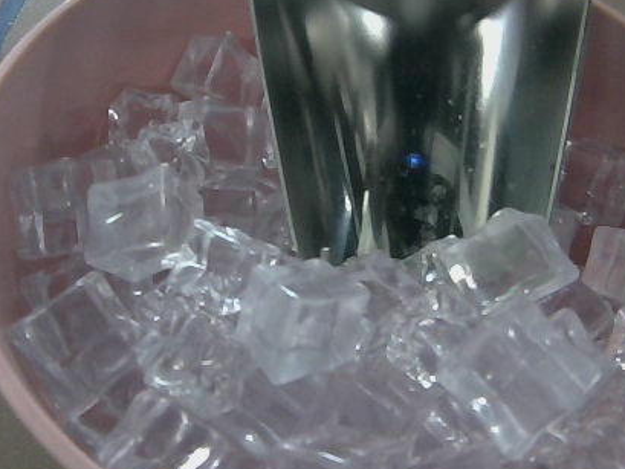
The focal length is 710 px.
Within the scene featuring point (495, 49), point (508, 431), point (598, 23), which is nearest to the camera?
point (508, 431)

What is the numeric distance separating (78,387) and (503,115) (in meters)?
0.131

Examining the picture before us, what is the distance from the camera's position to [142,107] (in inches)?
8.79

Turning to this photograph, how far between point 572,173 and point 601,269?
40 millimetres

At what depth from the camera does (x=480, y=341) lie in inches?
6.76

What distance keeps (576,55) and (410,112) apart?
2.01 inches

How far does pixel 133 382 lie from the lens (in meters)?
0.172

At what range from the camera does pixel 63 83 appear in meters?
0.197

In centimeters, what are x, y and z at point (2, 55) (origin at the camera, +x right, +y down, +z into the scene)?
(-13.9, -8.0, 31.3)

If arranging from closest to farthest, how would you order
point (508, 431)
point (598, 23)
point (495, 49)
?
point (508, 431)
point (495, 49)
point (598, 23)

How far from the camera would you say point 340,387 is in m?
0.166

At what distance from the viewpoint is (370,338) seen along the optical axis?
0.171 metres

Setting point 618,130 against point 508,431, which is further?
point 618,130

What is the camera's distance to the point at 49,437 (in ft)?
0.442

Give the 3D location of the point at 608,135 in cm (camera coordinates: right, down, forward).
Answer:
(9.7, -3.2, 23.1)

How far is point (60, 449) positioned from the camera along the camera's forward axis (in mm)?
134

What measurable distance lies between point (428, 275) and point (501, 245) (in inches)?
0.82

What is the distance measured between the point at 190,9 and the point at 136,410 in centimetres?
12.7

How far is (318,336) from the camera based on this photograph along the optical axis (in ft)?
0.555

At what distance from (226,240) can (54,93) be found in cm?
6.3

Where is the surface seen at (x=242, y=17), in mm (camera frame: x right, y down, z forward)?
(-24, -73, 236)

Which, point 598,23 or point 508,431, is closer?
point 508,431

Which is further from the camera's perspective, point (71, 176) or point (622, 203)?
point (622, 203)
